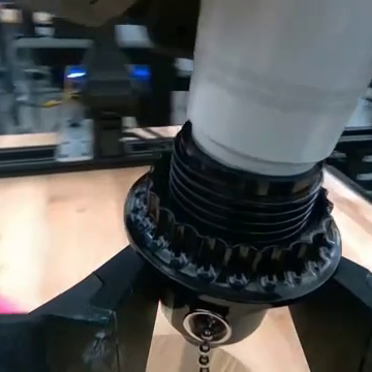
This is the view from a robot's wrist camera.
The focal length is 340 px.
tool-frame up/down offset to the black ribbed socket @ column 231, row 232: 2.2 cm up
